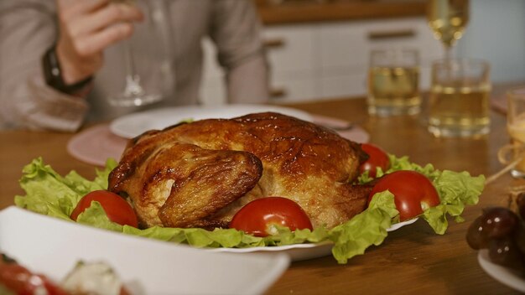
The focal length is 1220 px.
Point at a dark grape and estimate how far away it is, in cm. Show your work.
Pixel: (498, 222)
Endpoints: (480, 222), (518, 221)
Size in the image = √((518 - 480)² + (222 - 221)²) = 38 px
Real size ≈ 2.4 cm
Depth = focal length × real size / size in the image = 1220 × 2.4 / 38 = 77.1 cm
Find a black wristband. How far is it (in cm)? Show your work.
Pixel: (57, 74)
Endpoints: (42, 56), (76, 91)
Size in the image = √((76 - 42)² + (91 - 56)²) = 49 px
Real size ≈ 6.8 cm
Depth = focal length × real size / size in the image = 1220 × 6.8 / 49 = 169.3 cm
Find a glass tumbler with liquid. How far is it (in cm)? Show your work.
Pixel: (460, 98)
Endpoints: (457, 136), (462, 59)
Size in the image = √((462 - 457)² + (136 - 59)²) = 77 px
Real size ≈ 8.7 cm
Depth = focal length × real size / size in the image = 1220 × 8.7 / 77 = 137.8 cm
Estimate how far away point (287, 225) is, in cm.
87.4
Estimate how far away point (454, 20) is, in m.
1.423
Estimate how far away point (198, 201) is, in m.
0.895
